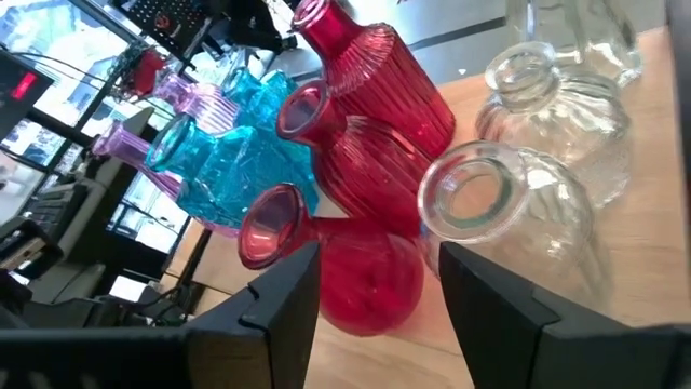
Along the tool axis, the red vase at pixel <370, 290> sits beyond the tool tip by 0.06 metres.
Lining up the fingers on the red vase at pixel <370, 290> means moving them 0.00 metres to the left and 0.05 metres down.
